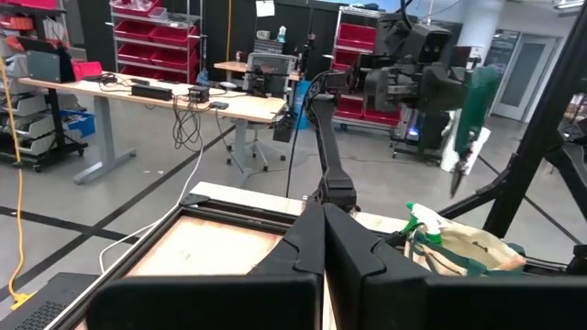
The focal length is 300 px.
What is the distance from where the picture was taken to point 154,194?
2.348 metres

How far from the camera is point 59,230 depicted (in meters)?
1.838

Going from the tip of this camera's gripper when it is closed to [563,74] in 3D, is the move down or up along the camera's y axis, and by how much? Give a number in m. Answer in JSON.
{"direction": "up", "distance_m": 0.182}

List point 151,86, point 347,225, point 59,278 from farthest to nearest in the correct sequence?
point 151,86
point 59,278
point 347,225

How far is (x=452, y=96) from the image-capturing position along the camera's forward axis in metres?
0.369

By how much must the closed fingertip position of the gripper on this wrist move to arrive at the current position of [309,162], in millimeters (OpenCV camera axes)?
(142, -75, 3224)

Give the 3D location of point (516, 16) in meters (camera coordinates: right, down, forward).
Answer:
(3.347, -2.286, 4.450)

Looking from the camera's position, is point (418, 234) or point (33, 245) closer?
point (418, 234)

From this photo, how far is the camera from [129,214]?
2.087m

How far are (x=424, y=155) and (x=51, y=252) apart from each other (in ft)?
12.639

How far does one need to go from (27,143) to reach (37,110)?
28.0 cm

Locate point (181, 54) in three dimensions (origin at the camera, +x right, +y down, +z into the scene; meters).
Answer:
(-1.741, -1.717, 4.479)

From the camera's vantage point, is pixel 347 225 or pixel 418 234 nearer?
pixel 347 225

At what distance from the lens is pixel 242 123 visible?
2.538 metres

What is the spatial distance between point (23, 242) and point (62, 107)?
1.443 metres

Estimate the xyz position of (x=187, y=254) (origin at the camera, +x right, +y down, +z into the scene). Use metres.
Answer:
(-0.229, 0.184, 0.626)

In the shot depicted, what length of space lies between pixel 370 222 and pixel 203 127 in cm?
333.4

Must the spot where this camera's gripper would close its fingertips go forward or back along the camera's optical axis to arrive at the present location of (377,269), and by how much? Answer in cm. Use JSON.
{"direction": "back", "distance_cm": 4.9}

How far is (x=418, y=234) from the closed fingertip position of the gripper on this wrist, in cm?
53.2

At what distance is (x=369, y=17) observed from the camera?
3880mm

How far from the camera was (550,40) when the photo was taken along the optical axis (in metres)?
4.515

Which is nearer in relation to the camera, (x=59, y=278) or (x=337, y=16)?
(x=59, y=278)

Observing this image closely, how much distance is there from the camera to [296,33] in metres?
4.288

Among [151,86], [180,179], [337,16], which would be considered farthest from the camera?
[337,16]

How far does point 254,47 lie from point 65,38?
219.7 centimetres

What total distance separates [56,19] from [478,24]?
5.020m

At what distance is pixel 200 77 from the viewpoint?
409.0 cm
